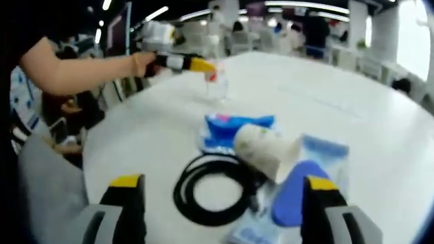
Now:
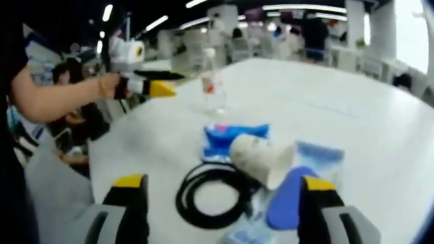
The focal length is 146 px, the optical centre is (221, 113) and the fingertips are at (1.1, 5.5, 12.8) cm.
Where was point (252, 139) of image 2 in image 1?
[259, 129]
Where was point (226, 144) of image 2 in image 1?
[230, 135]
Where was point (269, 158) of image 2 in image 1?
[278, 150]
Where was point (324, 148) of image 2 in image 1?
[329, 142]
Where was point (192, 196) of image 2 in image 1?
[192, 189]
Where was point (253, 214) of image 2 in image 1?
[259, 210]
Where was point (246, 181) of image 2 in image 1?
[251, 174]
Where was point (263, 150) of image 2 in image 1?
[271, 141]
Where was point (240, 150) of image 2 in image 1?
[245, 140]
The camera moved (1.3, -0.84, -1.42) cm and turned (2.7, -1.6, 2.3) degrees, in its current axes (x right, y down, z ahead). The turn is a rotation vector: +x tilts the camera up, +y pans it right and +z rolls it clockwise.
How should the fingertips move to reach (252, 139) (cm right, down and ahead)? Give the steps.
Same point in image 1: (259, 129)
Lens distortion: small
With the camera's turn undone = (259, 129) rotated by (-2.7, 1.6, -2.3) degrees = (264, 135)
Disparity in x = 264 - 252 = 12 px
Pixels from centre = 264 - 221 = 43 px
Depth = (focal length · move right - pixels from centre · move ahead) / disparity = (146 · 1.3 - 43 · (-1.42)) / 12 = (189.8 - (-61.06)) / 12 = 250.86 / 12 = 20.9 cm
Right of the camera = (x - centre x) · depth / focal length = (252 - 221) · 20.9 / 146 = 4.4 cm
Down from the camera = (y - centre y) · depth / focal length = (139 - 113) · 20.9 / 146 = 3.7 cm
From the fingertips = (right, down, depth) - fingertips = (4.4, 3.7, 20.9) - (1.1, 5.5, 12.8) = (3.3, -1.8, 8.1) cm
If I closed now, would that point be between the fingertips? no
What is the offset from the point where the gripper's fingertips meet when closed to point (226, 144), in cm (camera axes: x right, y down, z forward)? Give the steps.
Same point in image 1: (230, 135)
Lens distortion: small
With the camera's turn undone = (230, 135) rotated by (-2.7, 1.6, -2.3) degrees = (235, 142)
Disparity in x = 235 - 226 = 9 px, too small to triangulate
Depth ≈ 27.1 cm
Right of the camera ≈ 1.0 cm
Down from the camera ≈ 5.9 cm
From the fingertips = (right, down, depth) - fingertips = (1.0, 5.9, 27.1) - (1.1, 5.5, 12.8) = (-0.1, 0.4, 14.3) cm
If I closed now, would that point be between the fingertips? no
